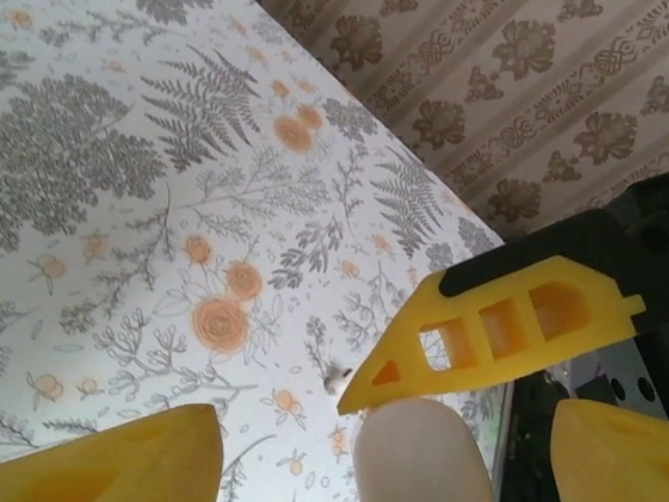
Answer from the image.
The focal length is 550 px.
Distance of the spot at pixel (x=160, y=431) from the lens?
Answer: 8.5 cm
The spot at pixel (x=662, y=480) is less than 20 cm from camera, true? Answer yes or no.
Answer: Yes
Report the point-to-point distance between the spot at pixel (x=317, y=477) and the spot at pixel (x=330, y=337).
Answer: 10.2 cm
